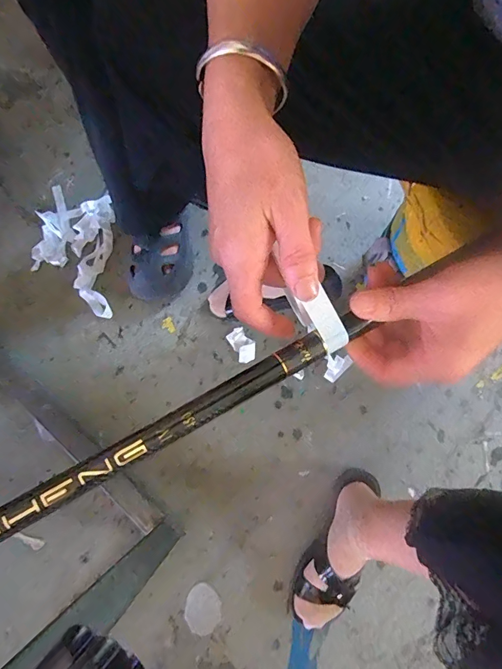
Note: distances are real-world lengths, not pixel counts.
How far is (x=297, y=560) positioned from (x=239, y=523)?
109 millimetres

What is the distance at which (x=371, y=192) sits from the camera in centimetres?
79.7

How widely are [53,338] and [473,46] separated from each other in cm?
72.8

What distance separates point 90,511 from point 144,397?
0.676 ft

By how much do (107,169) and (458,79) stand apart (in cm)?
46.9

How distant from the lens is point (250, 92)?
0.233 meters

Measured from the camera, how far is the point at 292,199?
23.3 cm

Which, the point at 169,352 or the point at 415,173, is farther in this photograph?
the point at 169,352

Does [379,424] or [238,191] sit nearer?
[238,191]

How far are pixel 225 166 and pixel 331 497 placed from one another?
60.0 cm

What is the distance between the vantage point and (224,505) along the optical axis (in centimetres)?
68.2

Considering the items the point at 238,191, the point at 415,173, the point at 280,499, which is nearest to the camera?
the point at 238,191

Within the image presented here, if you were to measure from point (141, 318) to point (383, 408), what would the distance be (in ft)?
1.533

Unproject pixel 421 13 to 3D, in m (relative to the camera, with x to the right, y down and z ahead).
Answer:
(0.153, -0.288, 0.367)

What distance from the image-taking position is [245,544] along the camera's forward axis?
66.7 cm

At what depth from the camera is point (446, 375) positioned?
0.250 m

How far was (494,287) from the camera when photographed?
23.5 centimetres

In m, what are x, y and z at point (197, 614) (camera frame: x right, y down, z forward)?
(-0.084, 0.441, 0.645)

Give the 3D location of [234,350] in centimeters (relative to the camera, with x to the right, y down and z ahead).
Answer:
(-2.9, 2.8, 73.9)

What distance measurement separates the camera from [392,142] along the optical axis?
1.346 feet

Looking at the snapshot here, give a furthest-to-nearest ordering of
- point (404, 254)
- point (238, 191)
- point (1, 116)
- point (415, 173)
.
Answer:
point (1, 116)
point (404, 254)
point (415, 173)
point (238, 191)

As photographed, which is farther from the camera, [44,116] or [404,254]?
[44,116]

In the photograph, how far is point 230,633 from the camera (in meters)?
0.637
